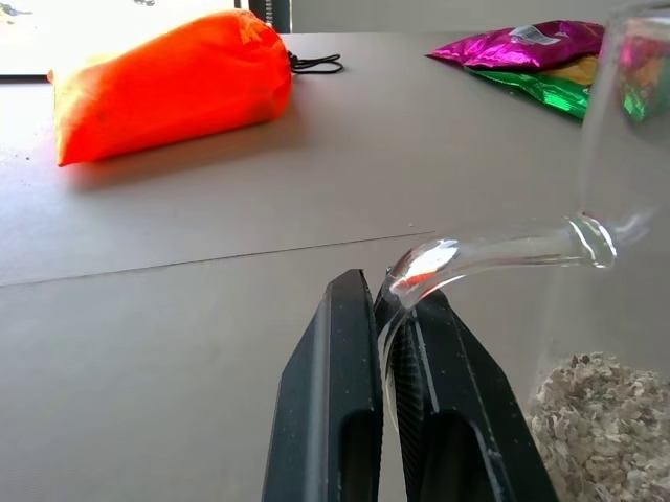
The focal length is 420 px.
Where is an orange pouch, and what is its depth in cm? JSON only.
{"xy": [215, 75], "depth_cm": 27.3}
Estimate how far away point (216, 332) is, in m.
0.170
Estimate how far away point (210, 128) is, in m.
0.282
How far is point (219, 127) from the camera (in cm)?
28.5
